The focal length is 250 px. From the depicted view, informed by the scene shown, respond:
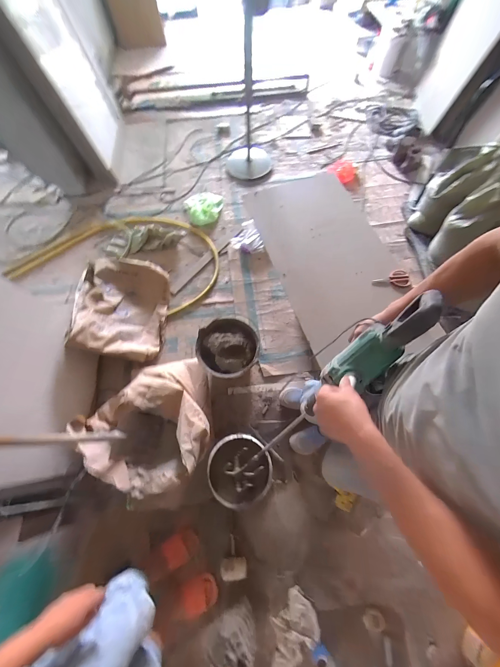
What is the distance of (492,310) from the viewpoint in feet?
0.892

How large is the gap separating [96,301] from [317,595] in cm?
167.5

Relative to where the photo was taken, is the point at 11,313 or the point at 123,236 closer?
the point at 11,313

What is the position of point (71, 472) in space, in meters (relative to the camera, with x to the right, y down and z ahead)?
(-0.787, 0.609, 1.085)

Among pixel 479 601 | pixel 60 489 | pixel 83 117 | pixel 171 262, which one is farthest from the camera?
pixel 83 117

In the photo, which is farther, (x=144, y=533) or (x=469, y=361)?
(x=144, y=533)

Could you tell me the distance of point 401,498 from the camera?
1.027 feet

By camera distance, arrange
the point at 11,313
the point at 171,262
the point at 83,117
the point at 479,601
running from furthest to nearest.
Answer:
the point at 83,117 → the point at 171,262 → the point at 11,313 → the point at 479,601

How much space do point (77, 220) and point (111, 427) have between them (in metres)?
1.610

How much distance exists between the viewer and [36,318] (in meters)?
1.293

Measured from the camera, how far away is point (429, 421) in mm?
311

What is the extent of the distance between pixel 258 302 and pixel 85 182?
65.81 inches

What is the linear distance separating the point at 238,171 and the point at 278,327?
1393 millimetres

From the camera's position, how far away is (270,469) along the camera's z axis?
41.33 inches

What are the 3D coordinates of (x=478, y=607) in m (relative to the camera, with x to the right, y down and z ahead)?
(0.224, 0.268, 0.242)

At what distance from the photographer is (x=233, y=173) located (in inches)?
78.24

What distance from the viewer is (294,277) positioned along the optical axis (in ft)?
4.849

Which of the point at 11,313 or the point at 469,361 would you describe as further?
the point at 11,313

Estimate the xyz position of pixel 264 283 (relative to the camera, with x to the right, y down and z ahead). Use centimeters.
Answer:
(9.7, -33.0, 161.2)

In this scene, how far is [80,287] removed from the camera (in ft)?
4.781

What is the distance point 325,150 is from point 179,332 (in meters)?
2.070

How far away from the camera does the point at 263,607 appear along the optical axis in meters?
0.994

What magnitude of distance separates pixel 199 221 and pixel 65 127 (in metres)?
0.970
